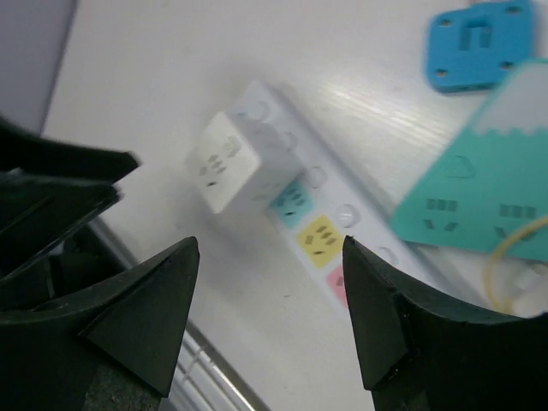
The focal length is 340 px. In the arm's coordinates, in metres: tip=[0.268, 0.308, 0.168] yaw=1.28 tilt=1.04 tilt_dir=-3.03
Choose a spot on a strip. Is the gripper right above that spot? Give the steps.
Strip: pixel (342, 227)
Where the gripper would land: (367, 234)
Offset right in the image ≈ -0.019 m
Offset up in the image ≈ 0.005 m
Image right, in the arm's axes = (cos(yaw), sin(yaw)) = (cos(1.28), sin(1.28)) = (0.287, 0.958)
Image up, in the arm's axes = (-sin(yaw), cos(yaw)) = (-0.958, 0.287)
Move = offset right × image right + offset up × image up = -0.019 × (0.287, 0.958) + 0.005 × (-0.958, 0.287) = (-0.010, -0.017) m
Goal = tip + move = (0.268, 0.308) + (-0.010, -0.017) = (0.258, 0.291) m
Distance to move = √((-0.010)² + (-0.017)²) = 0.01972 m
Lined up (within 0.02 m)? 0.01972 < 0.02, so yes
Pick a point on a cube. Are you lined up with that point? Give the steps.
Cube: pixel (227, 163)
Where the gripper would land: (367, 234)
Offset right in the image ≈ -0.085 m
Offset up in the image ≈ 0.053 m
Image right, in the arm's axes = (cos(yaw), sin(yaw)) = (cos(1.28), sin(1.28)) = (0.287, 0.958)
Image up, in the arm's axes = (-sin(yaw), cos(yaw)) = (-0.958, 0.287)
Move = offset right × image right + offset up × image up = -0.085 × (0.287, 0.958) + 0.053 × (-0.958, 0.287) = (-0.075, -0.066) m
Goal = tip + move = (0.268, 0.308) + (-0.075, -0.066) = (0.193, 0.242) m
Distance to move = √((-0.075)² + (-0.066)²) = 0.100 m
Lined up (within 0.02 m)? 0.100 ≥ 0.02, so no
